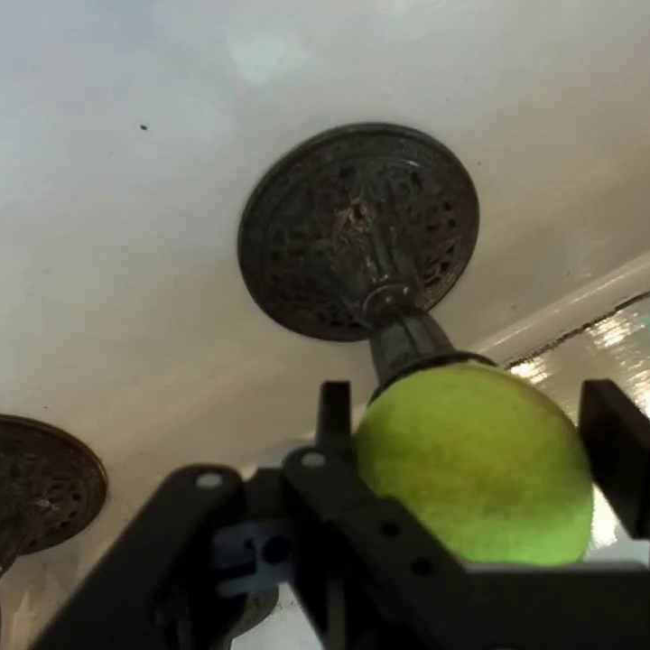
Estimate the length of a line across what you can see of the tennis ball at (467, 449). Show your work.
True size ≈ 5.5 cm
Endpoints: (387, 388), (587, 542)
Size in pixels = √((587 - 387)² + (542 - 388)²) = 252 px
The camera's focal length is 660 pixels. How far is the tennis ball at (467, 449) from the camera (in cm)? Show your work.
Distance from the camera = focal length · true size / size in pixels = 660 · 5.5 / 252 = 14.4 cm
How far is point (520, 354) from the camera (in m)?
0.311
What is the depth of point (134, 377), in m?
0.270
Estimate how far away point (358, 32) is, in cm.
20.2
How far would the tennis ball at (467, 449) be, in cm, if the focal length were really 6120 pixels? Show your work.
Distance from the camera = focal length · true size / size in pixels = 6120 · 5.5 / 252 = 133.6 cm
